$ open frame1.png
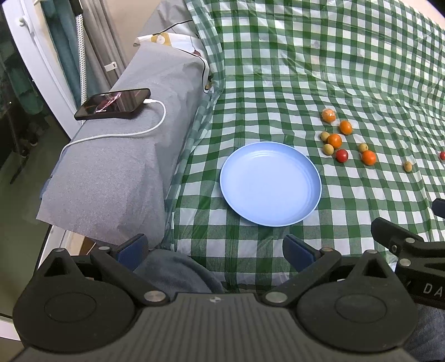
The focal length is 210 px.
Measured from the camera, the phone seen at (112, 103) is 32.6 cm away.
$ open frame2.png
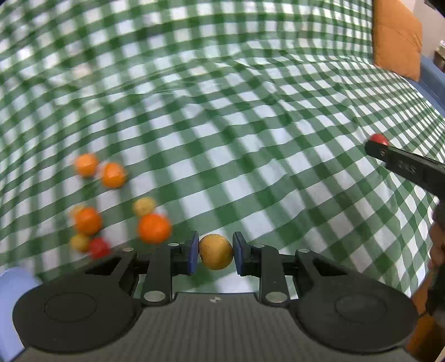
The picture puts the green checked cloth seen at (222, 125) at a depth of 33.1 cm.
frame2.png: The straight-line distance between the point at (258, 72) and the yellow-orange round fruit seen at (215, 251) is 40.7 cm.
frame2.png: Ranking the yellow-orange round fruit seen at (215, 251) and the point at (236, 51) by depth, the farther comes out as the point at (236, 51).
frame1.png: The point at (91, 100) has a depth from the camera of 35.0 cm.
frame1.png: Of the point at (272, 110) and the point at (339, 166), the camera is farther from the point at (272, 110).
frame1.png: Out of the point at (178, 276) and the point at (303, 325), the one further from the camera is the point at (178, 276).
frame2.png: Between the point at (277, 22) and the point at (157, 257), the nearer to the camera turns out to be the point at (157, 257).
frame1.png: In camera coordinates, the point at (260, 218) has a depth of 35.5 cm.
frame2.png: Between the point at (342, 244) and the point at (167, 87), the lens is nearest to the point at (342, 244).
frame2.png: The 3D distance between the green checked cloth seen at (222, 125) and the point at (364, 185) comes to 25.8 cm.
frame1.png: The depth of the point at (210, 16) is 49.0 cm.
